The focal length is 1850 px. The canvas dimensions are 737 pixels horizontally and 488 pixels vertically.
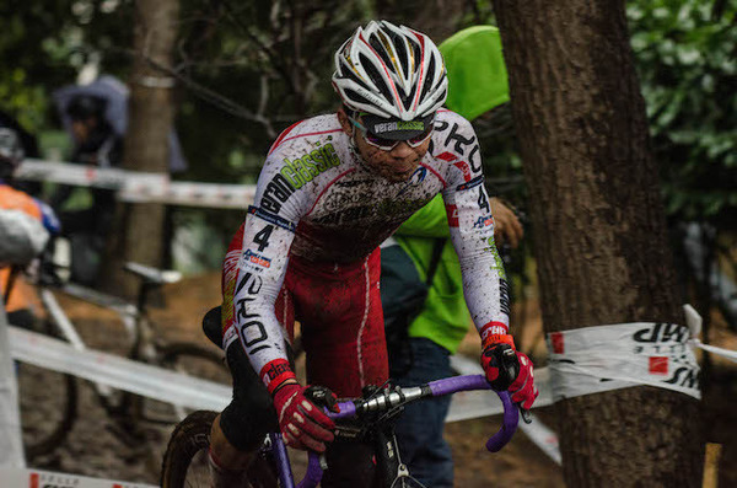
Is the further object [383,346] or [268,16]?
[268,16]

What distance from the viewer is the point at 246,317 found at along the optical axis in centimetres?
609

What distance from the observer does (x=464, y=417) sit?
32.9 feet

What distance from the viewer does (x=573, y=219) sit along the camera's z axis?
7.15 metres

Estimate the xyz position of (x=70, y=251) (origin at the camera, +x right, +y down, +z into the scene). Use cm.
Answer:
(-351, 9, 2181)

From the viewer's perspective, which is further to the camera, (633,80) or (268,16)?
(268,16)

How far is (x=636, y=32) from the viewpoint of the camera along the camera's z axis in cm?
1367

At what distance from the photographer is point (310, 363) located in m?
7.73

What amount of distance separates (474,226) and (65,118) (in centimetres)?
1625

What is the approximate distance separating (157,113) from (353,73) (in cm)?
1498

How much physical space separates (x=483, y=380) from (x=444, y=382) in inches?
5.2

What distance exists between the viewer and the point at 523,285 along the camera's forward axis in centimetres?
1431

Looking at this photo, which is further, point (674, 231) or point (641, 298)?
point (674, 231)

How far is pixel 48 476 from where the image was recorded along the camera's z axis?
9227 mm

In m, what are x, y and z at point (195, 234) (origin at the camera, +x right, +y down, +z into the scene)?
(-2.95, -0.17, 31.61)

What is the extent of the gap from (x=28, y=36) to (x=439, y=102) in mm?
21060

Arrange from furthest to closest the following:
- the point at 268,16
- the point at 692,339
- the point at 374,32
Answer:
the point at 268,16 → the point at 692,339 → the point at 374,32

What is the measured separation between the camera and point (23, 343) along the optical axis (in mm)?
11594

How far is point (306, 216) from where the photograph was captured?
21.6 ft

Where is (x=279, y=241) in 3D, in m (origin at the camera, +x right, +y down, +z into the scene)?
(-0.30, -0.01, 6.16)

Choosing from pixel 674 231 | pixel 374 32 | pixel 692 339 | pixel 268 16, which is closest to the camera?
pixel 374 32

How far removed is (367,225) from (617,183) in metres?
1.00

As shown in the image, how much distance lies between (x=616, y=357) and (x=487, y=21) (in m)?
5.60
